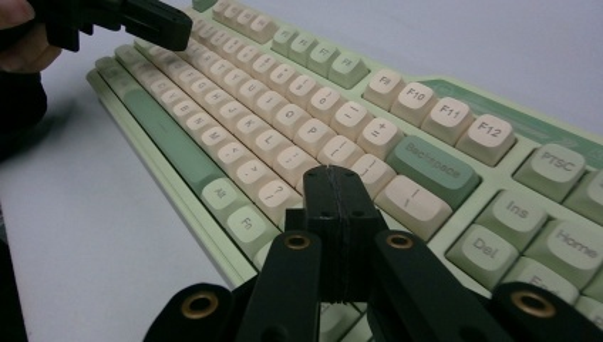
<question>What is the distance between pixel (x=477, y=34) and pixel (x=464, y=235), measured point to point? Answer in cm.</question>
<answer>18.6 cm</answer>
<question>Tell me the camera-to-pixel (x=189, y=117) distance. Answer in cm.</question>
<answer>19.1 cm</answer>
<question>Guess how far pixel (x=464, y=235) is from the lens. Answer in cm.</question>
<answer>11.7 cm</answer>
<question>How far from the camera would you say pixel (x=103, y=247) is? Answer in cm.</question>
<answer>17.9 cm</answer>
